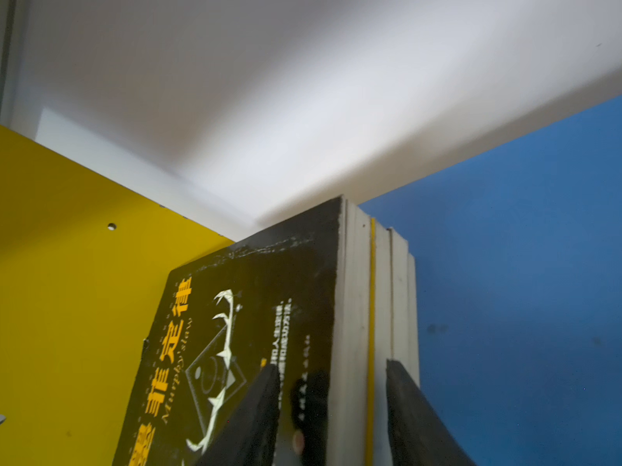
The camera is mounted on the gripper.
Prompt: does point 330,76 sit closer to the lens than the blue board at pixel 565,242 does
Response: no

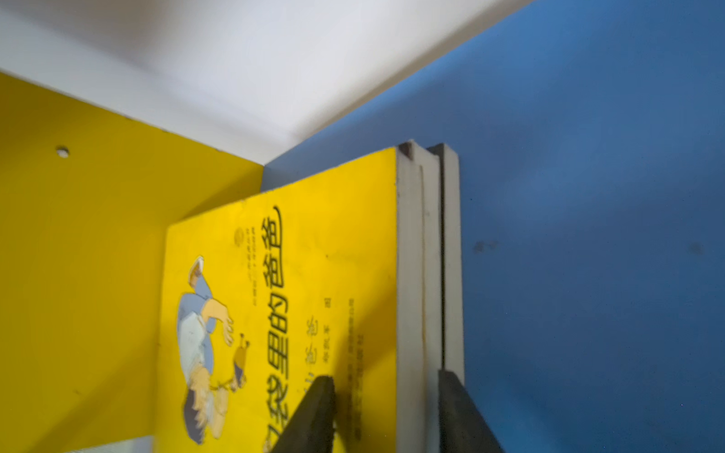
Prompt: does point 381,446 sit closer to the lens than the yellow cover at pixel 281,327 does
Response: yes

